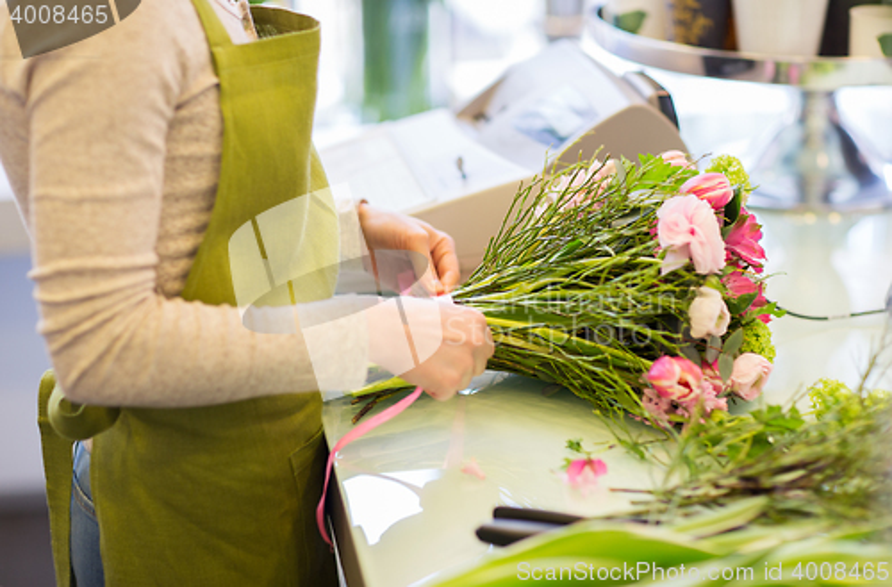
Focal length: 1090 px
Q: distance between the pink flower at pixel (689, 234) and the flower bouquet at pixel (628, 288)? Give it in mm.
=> 71 mm
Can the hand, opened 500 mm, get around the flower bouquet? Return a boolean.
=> true
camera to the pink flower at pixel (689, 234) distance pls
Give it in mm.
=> 851 mm
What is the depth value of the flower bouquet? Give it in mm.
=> 891 mm
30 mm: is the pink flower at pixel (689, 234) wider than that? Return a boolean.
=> true
